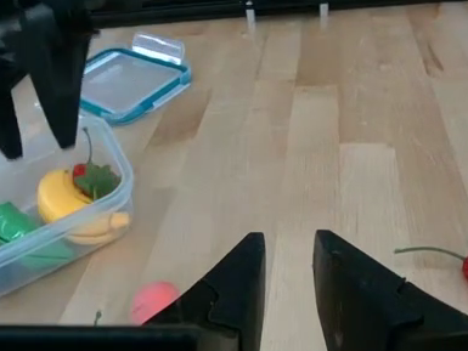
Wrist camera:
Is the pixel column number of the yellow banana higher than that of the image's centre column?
no
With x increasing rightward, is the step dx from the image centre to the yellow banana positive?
no
